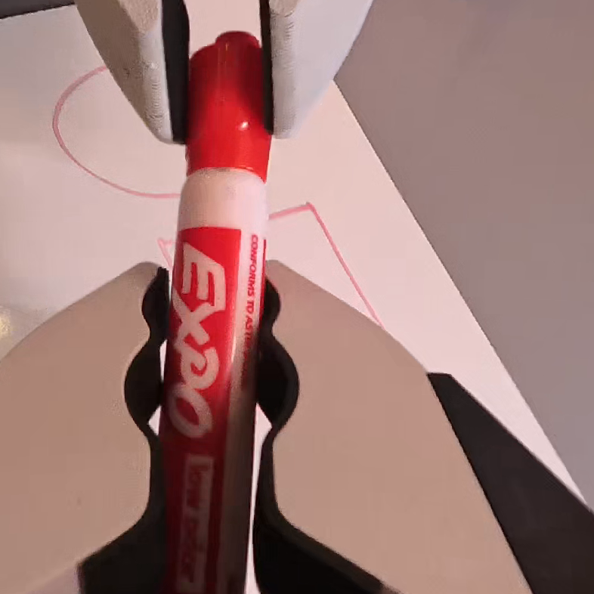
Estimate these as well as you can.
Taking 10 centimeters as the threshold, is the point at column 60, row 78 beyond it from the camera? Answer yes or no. Yes.
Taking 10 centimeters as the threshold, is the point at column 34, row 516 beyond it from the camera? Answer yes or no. No.
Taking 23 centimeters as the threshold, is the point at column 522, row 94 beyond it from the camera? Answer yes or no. Yes.
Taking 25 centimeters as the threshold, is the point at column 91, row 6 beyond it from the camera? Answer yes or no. No.
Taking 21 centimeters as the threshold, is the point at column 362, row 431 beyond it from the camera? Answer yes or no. No.
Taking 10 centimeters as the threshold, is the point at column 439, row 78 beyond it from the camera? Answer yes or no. Yes.
